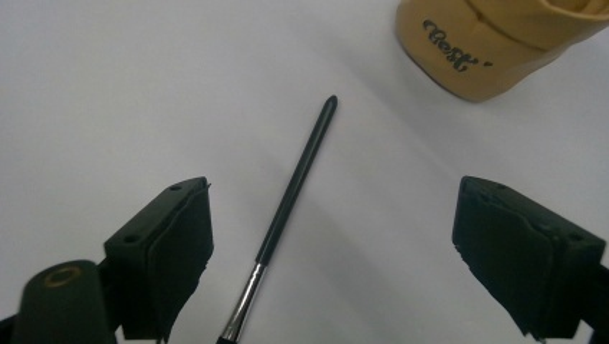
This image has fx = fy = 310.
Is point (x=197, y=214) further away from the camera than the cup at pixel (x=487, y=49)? No
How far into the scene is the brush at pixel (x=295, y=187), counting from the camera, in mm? 173
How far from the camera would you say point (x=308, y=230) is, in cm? 17.1
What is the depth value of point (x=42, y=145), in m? 0.177
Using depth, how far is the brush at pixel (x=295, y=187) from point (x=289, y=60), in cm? 7.9
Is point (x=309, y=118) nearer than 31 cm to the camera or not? Yes
